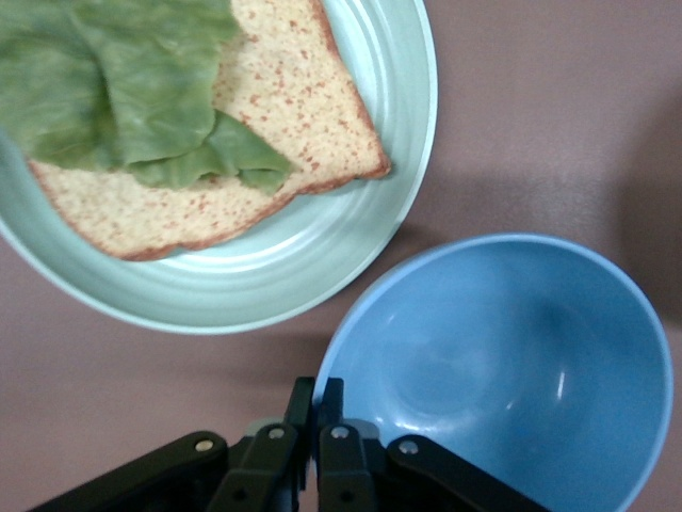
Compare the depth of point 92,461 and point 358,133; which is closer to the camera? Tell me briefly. Should be point 358,133.
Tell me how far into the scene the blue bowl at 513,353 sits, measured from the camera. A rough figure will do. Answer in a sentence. That's 20 centimeters.
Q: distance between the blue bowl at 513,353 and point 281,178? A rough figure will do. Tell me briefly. Somewhere around 13 centimeters.
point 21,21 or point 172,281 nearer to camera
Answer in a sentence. The closer one is point 21,21.
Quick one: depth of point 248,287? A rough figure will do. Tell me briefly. 20 centimeters.
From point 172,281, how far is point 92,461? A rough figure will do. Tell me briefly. roughly 12 centimeters
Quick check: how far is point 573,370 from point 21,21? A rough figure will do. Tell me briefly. Close to 26 centimeters.
